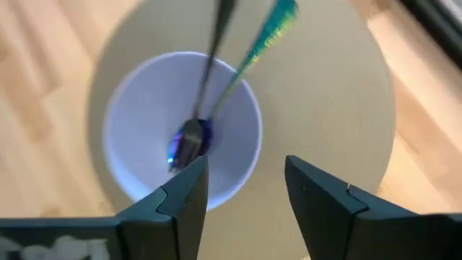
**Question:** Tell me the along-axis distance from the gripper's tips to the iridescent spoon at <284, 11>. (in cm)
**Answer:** Roughly 8.3 cm

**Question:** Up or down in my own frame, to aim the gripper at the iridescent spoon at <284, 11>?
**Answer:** Up

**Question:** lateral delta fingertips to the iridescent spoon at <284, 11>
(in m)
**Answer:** 0.027 m to the right

